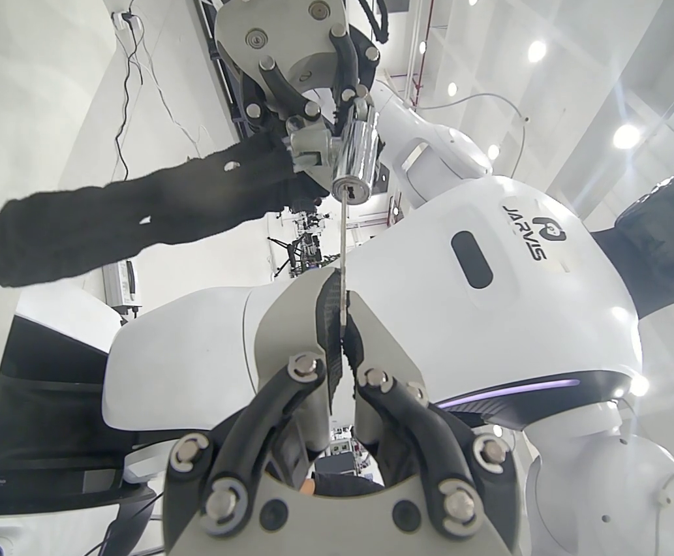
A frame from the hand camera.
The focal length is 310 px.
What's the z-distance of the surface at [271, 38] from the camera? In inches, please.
7 inches

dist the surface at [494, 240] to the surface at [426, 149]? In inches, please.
9 inches

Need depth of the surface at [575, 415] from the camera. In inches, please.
11 inches

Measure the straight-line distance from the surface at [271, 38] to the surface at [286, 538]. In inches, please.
8 inches

